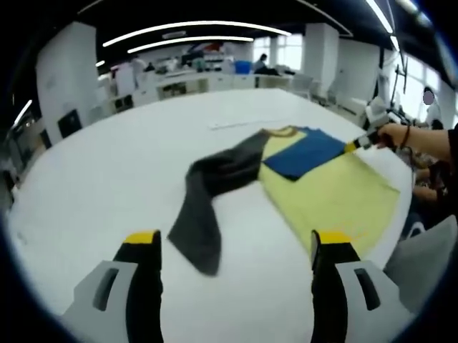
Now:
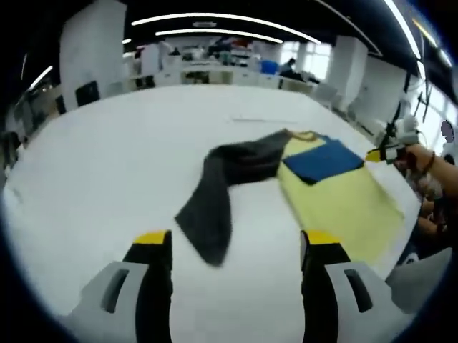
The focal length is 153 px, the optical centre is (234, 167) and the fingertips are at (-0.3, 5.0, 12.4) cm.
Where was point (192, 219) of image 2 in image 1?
[182, 235]
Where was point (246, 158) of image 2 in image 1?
[225, 167]
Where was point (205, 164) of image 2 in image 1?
[187, 181]
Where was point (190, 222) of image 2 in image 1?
[182, 238]
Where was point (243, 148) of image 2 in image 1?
[220, 157]
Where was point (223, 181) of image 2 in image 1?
[206, 195]
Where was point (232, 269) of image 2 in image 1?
[227, 276]
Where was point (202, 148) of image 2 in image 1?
[182, 163]
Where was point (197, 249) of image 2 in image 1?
[191, 261]
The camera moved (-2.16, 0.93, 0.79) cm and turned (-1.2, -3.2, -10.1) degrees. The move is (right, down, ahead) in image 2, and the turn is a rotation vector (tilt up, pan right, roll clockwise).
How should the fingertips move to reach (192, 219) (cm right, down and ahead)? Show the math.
In image 1: (182, 235)
Lens distortion: too large to triangulate
Depth ≈ 19.6 cm
Right of the camera ≈ -5.8 cm
Down from the camera ≈ 7.2 cm
From the fingertips = (right, down, depth) - fingertips = (-5.8, 7.2, 19.6) - (-0.3, 5.0, 12.4) = (-5.5, 2.2, 7.2) cm
Between the fingers? no
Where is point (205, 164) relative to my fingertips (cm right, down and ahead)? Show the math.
In image 1: (187, 181)
Lens distortion: too large to triangulate
Depth ≈ 26.1 cm
Right of the camera = (x - centre x) * depth / focal length = (205 - 234) * 26.1 / 153 = -4.9 cm
Down from the camera = (y - centre y) * depth / focal length = (164 - 167) * 26.1 / 153 = -0.5 cm
From the fingertips = (right, down, depth) - fingertips = (-4.9, -0.5, 26.1) - (-0.3, 5.0, 12.4) = (-4.6, -5.5, 13.7) cm
Between the fingers? no
